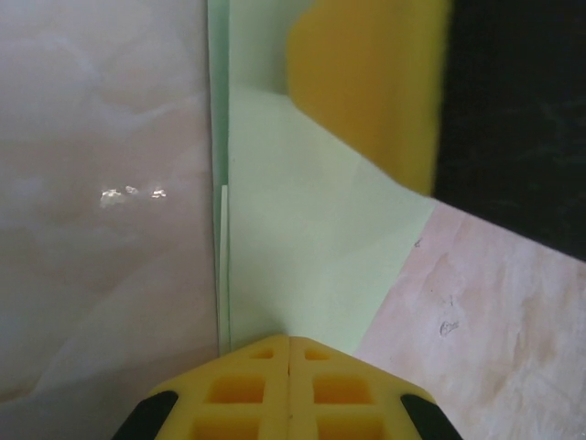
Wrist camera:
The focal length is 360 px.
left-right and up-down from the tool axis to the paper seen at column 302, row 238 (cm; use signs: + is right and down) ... [0.3, -2.7]
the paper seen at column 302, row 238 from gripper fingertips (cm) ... 3.0
